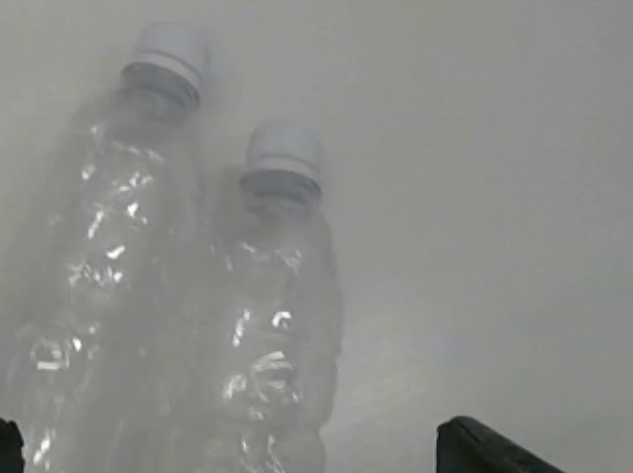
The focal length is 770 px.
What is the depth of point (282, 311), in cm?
33.7
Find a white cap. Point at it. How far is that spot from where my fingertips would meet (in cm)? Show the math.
Where the fingertips would meet: pixel (228, 430), depth ≈ 14.9 cm
White cap: pixel (172, 46), depth ≈ 33.8 cm
Ahead = object depth - fingertip depth = 33.8 - 14.9 = 18.9 cm
Right of the fingertips ≈ -3.3 cm
Down from the fingertips ≈ -14.9 cm
Distance = √(ahead² + right² + down²) = √(18.9² + (-3.3)² + (-14.9)²) = 24.3 cm
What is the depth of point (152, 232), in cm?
29.8
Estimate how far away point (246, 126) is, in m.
0.351
